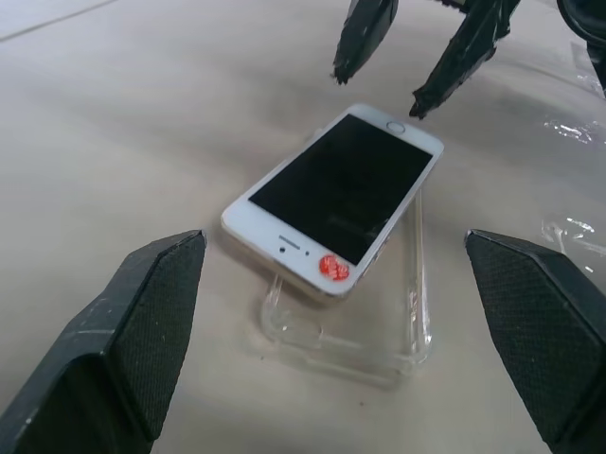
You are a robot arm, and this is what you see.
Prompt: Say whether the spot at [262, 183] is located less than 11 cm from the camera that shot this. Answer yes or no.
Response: No.

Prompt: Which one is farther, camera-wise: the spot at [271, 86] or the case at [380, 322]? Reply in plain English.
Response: The spot at [271, 86] is deeper.

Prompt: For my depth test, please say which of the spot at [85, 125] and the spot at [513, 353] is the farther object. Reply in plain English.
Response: The spot at [85, 125] is the more distant one.

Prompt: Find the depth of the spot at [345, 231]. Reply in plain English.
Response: About 15.2 cm.

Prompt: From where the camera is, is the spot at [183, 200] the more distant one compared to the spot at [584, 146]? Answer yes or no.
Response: No.

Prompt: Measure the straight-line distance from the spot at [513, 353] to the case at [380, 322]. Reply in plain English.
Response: Estimated: 6.3 cm.

